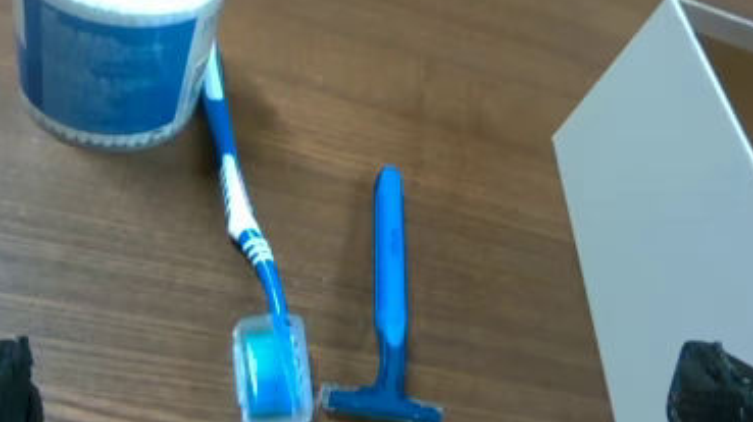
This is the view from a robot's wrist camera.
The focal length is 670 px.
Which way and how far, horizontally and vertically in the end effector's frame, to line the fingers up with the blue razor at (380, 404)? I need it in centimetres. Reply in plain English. Aligning the claw with the blue razor at (380, 404) in the gripper frame takes 0.9 centimetres to the right and 11.1 centimetres down.
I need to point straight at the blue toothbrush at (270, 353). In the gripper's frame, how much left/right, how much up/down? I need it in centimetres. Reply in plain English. The alignment correction needed for the blue toothbrush at (270, 353) in the end effector's frame is 2.9 centimetres to the left and 9.3 centimetres down.
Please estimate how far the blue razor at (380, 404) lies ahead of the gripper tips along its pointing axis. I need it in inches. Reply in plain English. Projected onto the approach axis, the distance from the fingertips to the blue razor at (380, 404) comes to 3.7 inches.
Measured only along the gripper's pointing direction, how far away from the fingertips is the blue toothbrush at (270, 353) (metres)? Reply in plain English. The gripper's remaining advance to be level with the blue toothbrush at (270, 353) is 0.100 metres.
